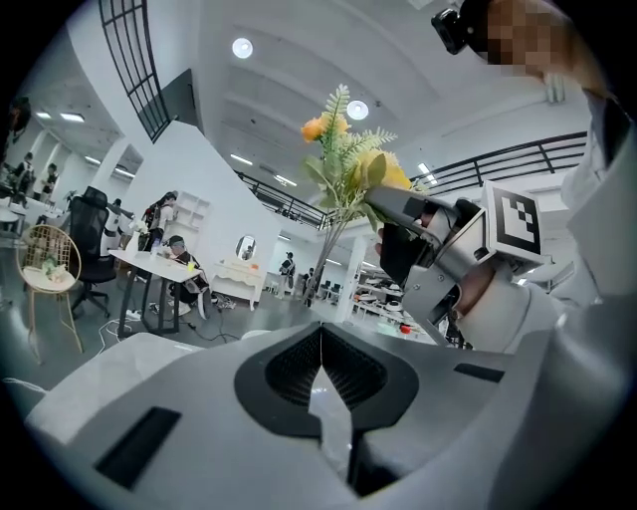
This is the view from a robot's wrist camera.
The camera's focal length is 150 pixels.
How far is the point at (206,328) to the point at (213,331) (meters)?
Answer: approx 0.105 m
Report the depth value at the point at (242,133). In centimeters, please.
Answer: About 514.9 cm from the camera.
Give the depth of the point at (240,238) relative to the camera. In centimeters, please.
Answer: Looks like 312.2 cm.
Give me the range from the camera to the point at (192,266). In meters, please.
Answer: Approximately 1.228 m.
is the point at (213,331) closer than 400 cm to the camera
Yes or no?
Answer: yes
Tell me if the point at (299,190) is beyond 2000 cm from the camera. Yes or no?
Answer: no
